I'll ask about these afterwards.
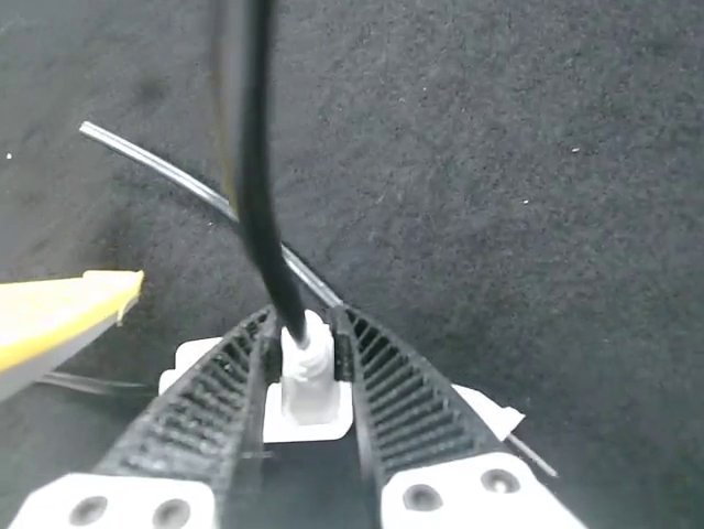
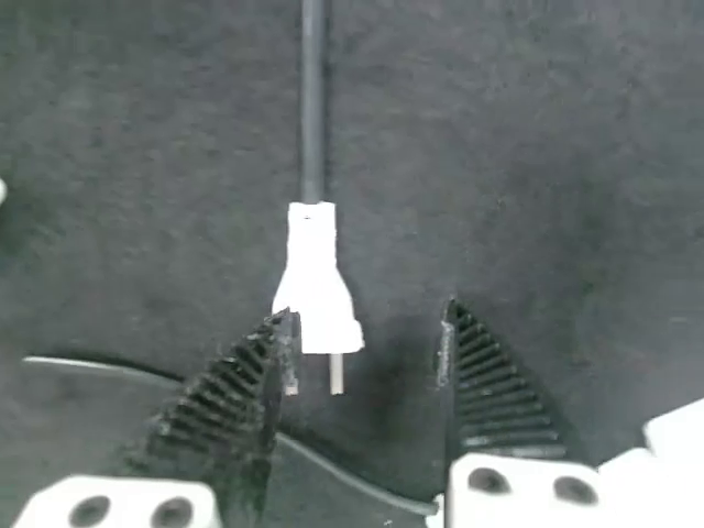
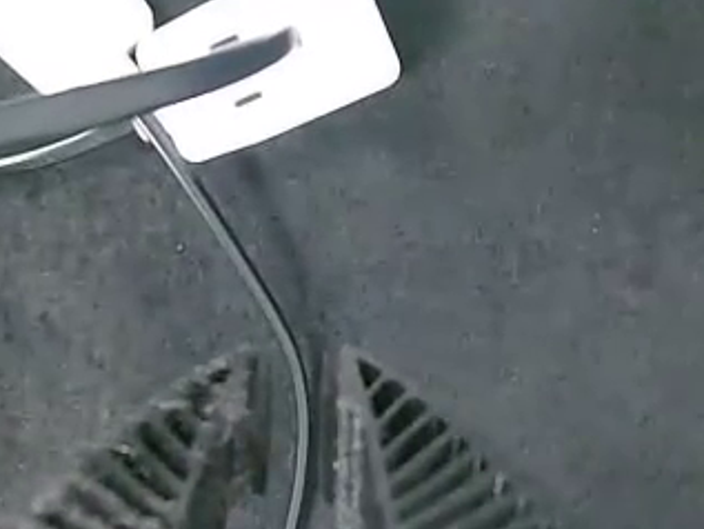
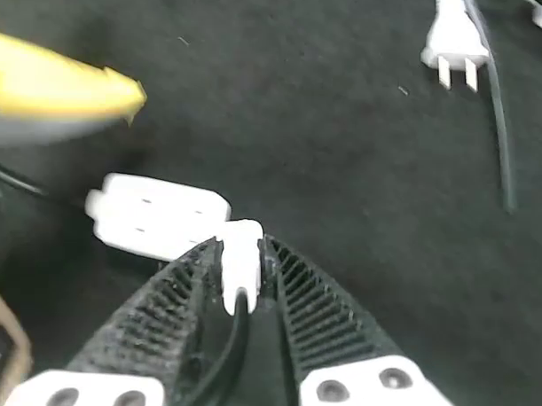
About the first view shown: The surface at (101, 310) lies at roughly 0.12 metres from the camera.
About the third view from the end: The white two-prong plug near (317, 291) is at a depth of 0.14 metres.
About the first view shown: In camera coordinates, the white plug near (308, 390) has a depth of 0.12 metres.
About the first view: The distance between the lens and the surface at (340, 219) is 0.17 metres.
